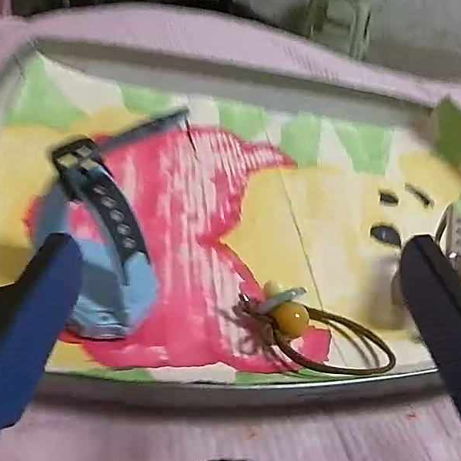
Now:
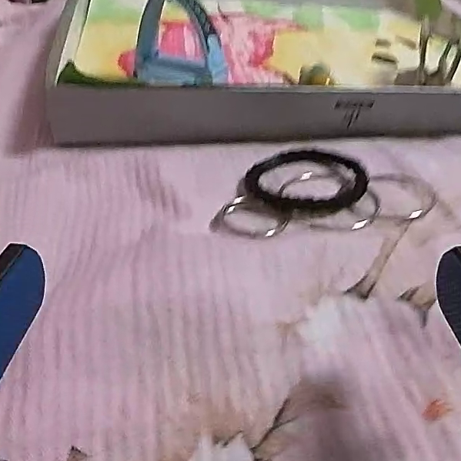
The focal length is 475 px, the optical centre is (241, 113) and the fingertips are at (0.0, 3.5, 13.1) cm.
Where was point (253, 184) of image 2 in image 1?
out of view
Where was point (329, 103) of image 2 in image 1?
[286, 396]
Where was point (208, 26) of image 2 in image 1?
[126, 238]
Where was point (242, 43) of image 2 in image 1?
[202, 194]
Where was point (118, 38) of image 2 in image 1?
[39, 164]
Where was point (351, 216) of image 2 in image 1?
out of view
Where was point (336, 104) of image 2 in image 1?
[294, 394]
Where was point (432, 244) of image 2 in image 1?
out of view
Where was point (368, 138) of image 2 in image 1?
[334, 418]
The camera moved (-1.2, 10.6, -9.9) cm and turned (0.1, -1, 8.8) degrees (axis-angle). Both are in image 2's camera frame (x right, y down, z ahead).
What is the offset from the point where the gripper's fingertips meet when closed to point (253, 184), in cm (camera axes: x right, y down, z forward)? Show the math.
Same point in image 1: out of view, so can't triangulate
Estimated depth ≈ 20.8 cm
Right of the camera = (x − centre x) × depth ÷ focal length = (253 − 241) × 20.8 ÷ 475 = 0.5 cm
Down from the camera = (y − centre y) × depth ÷ focal length = (184 − 113) × 20.8 ÷ 475 = 3.1 cm
From the fingertips = (right, down, depth) − fingertips = (0.5, 3.1, 20.8) − (0.0, 3.5, 13.1) = (0.5, -0.4, 7.7) cm
Between the fingers? no
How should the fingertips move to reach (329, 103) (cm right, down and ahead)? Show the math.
Same point in image 1: (286, 396)
Lens distortion: too large to triangulate
Estimated depth ≈ 25.3 cm
Right of the camera = (x − centre x) × depth ÷ focal length = (329 − 241) × 25.3 ÷ 475 = 4.7 cm
Down from the camera = (y − centre y) × depth ÷ focal length = (103 − 113) × 25.3 ÷ 475 = -0.5 cm
From the fingertips = (right, down, depth) − fingertips = (4.7, -0.5, 25.3) − (0.0, 3.5, 13.1) = (4.7, -4.0, 12.2) cm
Between the fingers? no
